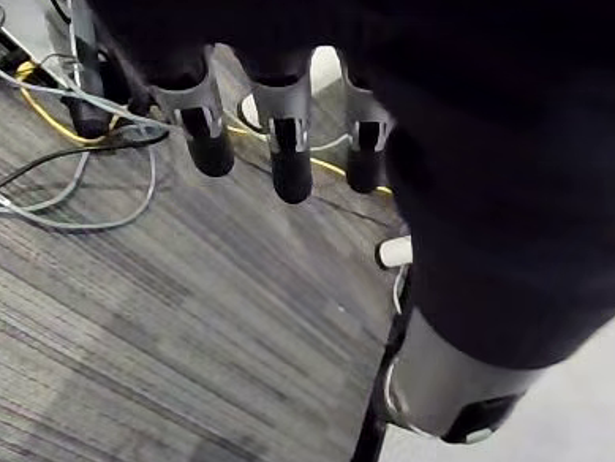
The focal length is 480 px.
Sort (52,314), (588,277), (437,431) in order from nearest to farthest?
(588,277) → (437,431) → (52,314)

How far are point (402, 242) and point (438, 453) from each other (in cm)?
40.1

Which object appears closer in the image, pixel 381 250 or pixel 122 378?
pixel 122 378

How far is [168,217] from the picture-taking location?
2.293ft

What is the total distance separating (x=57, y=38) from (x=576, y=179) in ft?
2.35

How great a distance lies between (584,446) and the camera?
56.0cm

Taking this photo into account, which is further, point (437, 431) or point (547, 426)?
point (547, 426)

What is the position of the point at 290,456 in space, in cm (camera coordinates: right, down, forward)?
(-2.6, 34.1, 70.7)

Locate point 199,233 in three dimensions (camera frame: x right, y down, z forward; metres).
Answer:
(-0.158, 0.006, 0.723)

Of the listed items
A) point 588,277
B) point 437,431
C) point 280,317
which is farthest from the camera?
point 280,317

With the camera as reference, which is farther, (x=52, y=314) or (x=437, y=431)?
(x=52, y=314)

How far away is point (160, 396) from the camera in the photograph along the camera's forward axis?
61.5 centimetres

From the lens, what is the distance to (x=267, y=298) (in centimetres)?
76.6

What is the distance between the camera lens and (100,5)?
74 mm

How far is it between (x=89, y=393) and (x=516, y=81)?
2.029 feet

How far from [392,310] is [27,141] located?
26.40 inches

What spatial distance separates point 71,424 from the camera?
0.54 metres

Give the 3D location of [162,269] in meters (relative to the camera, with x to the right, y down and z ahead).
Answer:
(-0.197, 0.055, 0.667)

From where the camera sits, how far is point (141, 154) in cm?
70.0

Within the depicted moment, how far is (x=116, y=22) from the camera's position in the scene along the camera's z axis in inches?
3.00

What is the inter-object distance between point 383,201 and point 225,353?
0.50 meters

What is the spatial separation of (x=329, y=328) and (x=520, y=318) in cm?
78.2

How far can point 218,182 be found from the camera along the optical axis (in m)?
0.77
